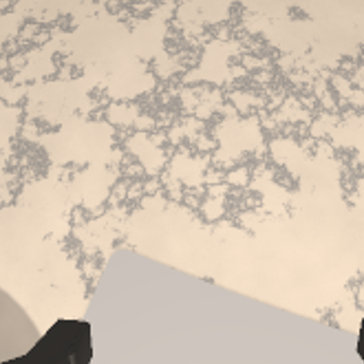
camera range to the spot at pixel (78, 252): 30.0 centimeters
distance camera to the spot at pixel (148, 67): 34.9 centimeters
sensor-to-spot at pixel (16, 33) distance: 37.5 centimeters
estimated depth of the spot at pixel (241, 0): 36.9 centimeters
